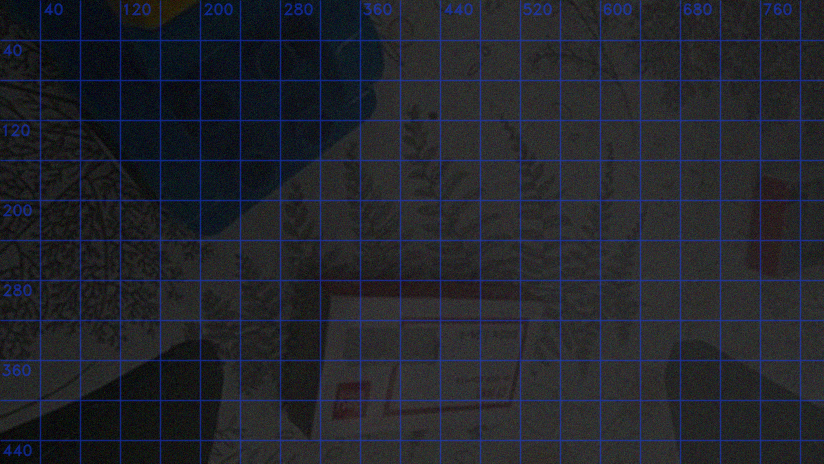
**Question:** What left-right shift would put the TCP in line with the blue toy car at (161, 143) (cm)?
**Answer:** Left by 5.2 cm

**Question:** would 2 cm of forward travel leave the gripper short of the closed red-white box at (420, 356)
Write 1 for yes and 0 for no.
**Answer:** 1

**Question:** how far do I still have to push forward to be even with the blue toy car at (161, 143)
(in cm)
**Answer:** 3.0 cm

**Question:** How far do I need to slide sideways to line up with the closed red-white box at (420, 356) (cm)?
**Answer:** Left by 0.8 cm

